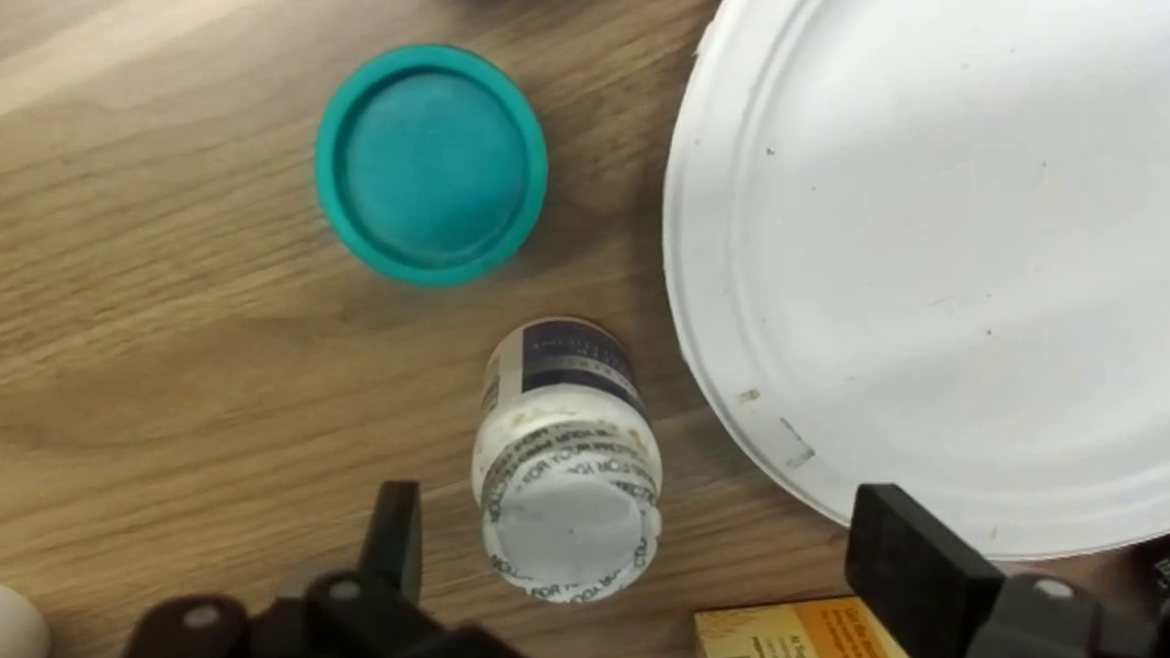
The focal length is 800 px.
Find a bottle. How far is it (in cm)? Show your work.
Location: (568, 465)
Edges: (472, 478), (656, 443)
Apparent size = √((656 - 472)² + (478 - 443)²) = 187 px
Physical size ≈ 4.3 cm
Depth = focal length × physical size / apparent size = 800 × 4.3 / 187 = 18.4 cm
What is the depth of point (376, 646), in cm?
10.0
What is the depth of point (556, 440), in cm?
17.2
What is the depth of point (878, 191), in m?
0.223
